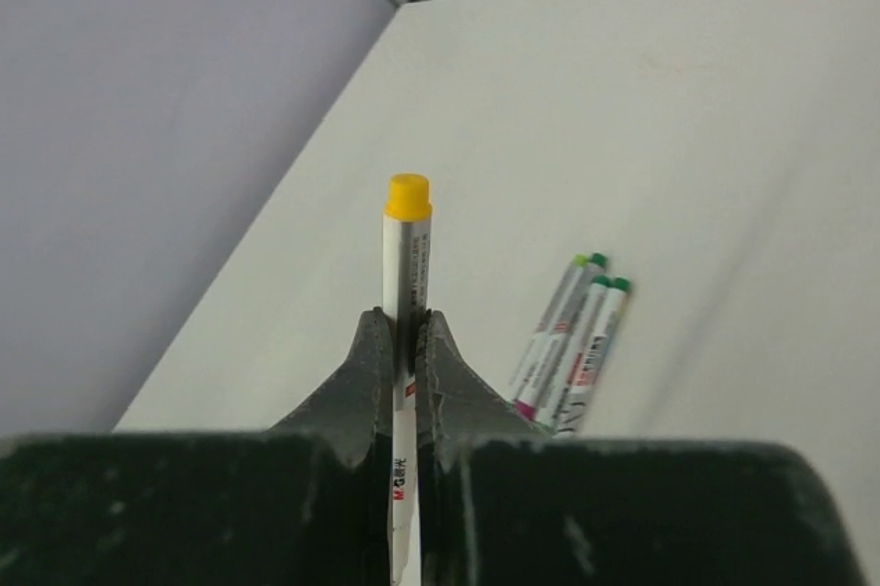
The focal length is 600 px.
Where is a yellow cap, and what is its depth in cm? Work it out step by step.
Location: (407, 203)
Opposite edges: (408, 174), (408, 221)
Size in pixels = 221 - 174 = 47 px
True size ≈ 1.1 cm
Distance from the camera = focal length · true size / size in pixels = 600 · 1.1 / 47 = 14.0 cm
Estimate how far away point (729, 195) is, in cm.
33.0
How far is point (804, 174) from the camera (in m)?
0.307
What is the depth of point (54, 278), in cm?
69.6
